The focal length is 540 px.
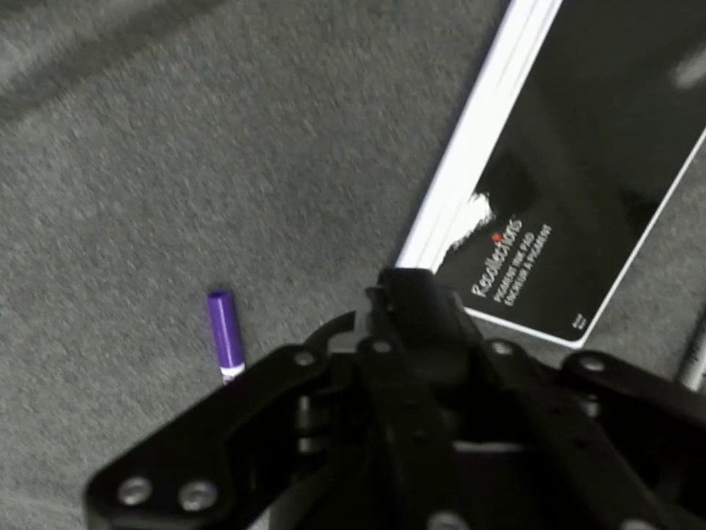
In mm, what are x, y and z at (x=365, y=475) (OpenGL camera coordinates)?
(2, -35, -90)

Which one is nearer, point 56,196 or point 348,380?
point 348,380

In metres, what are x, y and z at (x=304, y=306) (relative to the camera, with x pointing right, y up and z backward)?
(-0.030, -0.025, -0.327)

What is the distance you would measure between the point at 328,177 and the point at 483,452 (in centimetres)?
22.4

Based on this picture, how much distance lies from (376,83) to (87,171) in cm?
16.4

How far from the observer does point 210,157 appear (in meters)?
0.29

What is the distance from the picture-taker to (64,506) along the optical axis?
1.184 ft

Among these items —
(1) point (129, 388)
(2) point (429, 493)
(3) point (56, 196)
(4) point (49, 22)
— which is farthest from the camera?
(1) point (129, 388)

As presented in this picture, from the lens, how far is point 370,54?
0.28m

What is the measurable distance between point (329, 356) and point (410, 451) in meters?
0.05

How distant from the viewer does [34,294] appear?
1.007 ft

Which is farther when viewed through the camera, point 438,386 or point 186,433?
point 438,386

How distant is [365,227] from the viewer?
0.31 m

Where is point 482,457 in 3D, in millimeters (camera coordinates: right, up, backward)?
(22, -34, -96)

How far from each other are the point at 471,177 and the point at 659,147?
100mm

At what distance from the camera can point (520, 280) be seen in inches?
12.44

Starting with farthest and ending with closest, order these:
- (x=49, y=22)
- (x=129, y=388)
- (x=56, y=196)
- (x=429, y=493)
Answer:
(x=129, y=388)
(x=56, y=196)
(x=49, y=22)
(x=429, y=493)

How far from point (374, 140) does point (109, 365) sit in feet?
0.70

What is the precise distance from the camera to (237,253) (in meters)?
0.31

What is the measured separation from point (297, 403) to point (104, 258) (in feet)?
0.77

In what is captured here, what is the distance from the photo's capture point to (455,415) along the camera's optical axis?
132mm

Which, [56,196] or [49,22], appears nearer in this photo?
[49,22]

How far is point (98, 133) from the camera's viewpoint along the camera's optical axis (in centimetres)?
28.1
